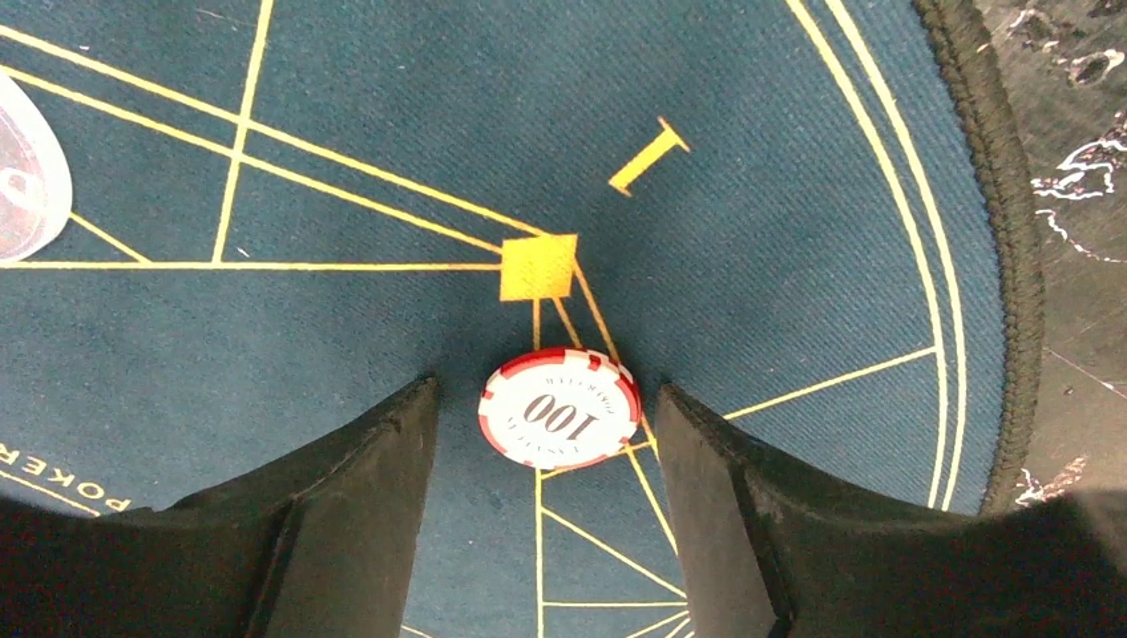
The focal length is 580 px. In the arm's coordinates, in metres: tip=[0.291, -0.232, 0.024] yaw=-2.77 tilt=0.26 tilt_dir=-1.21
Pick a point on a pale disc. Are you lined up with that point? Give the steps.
Pale disc: pixel (27, 173)
Spot straight below the gripper: (543, 392)
Error right in the picture: about -0.100 m
Error up in the picture: about 0.062 m
Picture right, in the arm's axes = (cos(yaw), sin(yaw)) = (cos(-2.77), sin(-2.77)) = (-0.932, -0.363)
Picture up, in the arm's axes = (-sin(yaw), cos(yaw)) = (0.363, -0.932)
Move = error right * picture right + error up * picture up = -0.100 * (-0.932, -0.363) + 0.062 * (0.363, -0.932) = (0.116, -0.021) m
Target = tip + move = (0.291, -0.232) + (0.116, -0.021) = (0.407, -0.253) m
Distance to move = sqrt(0.116^2 + (-0.021)^2) = 0.118 m
Lined up (within 0.02 m)? 0.118 >= 0.02, so no
